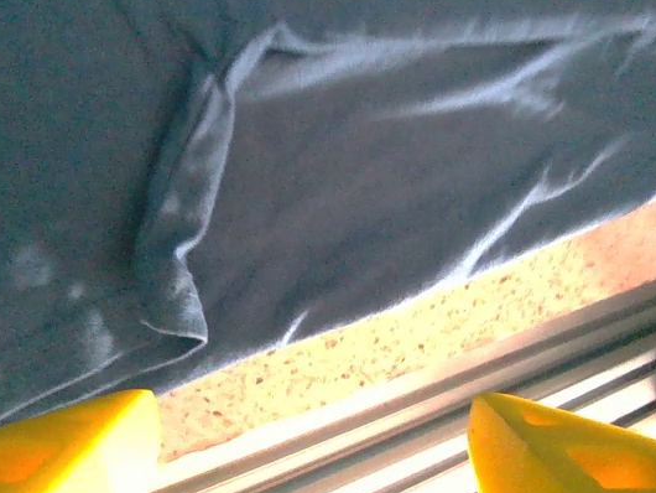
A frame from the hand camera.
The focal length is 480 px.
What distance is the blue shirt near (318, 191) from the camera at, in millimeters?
185 millimeters
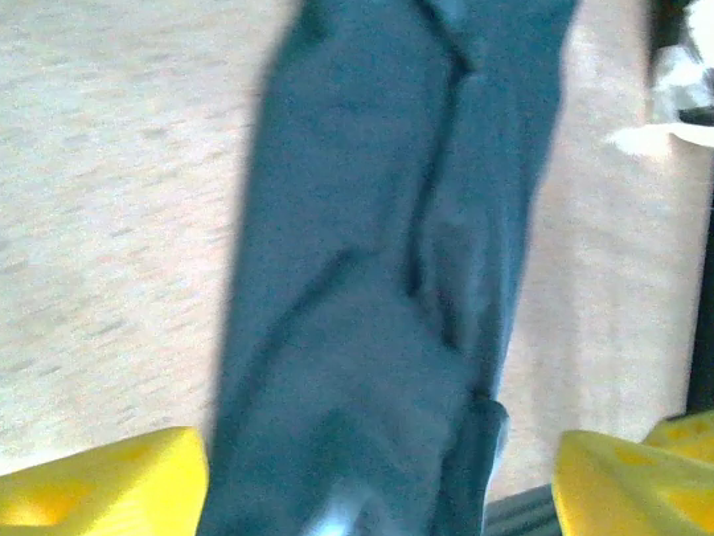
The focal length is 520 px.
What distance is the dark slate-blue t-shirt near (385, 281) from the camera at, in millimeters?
281 millimeters
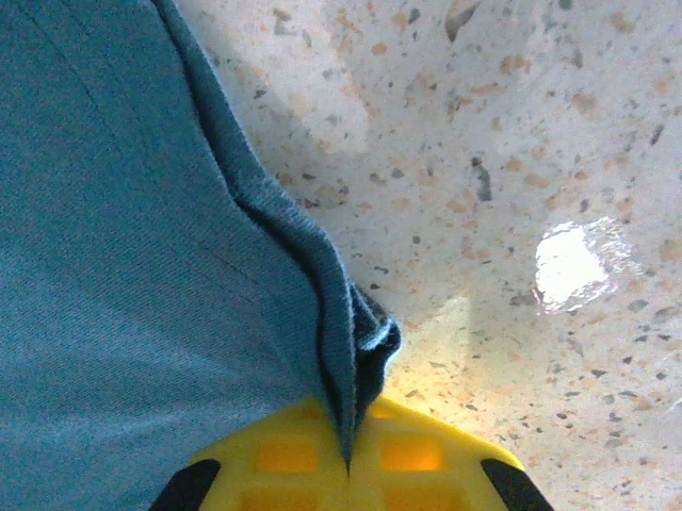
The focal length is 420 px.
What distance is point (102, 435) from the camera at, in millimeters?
115 millimeters
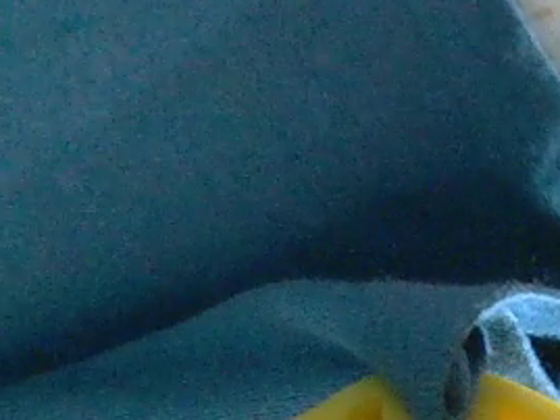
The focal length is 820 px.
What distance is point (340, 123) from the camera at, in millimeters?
152 millimeters
